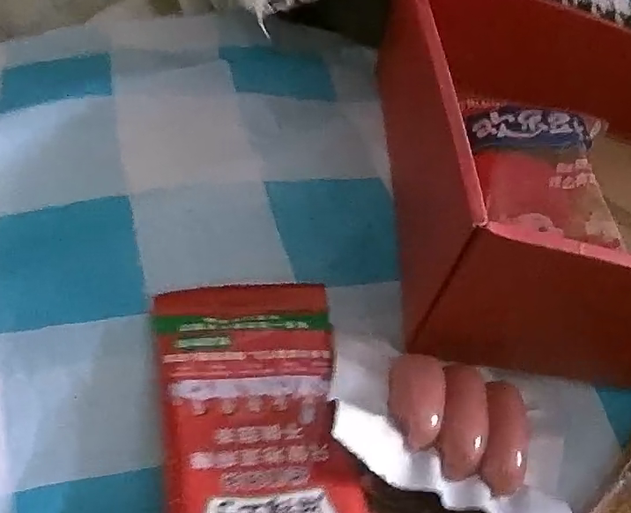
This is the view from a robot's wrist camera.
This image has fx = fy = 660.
point (537, 345) vs point (266, 125) closest	point (537, 345)
point (206, 102) vs point (495, 387) closest	point (495, 387)
point (538, 5) vs point (252, 501) closest	point (252, 501)
point (514, 493) observed depth (cm)	20
straight-line distance point (514, 493) to point (538, 5) (cm)	24
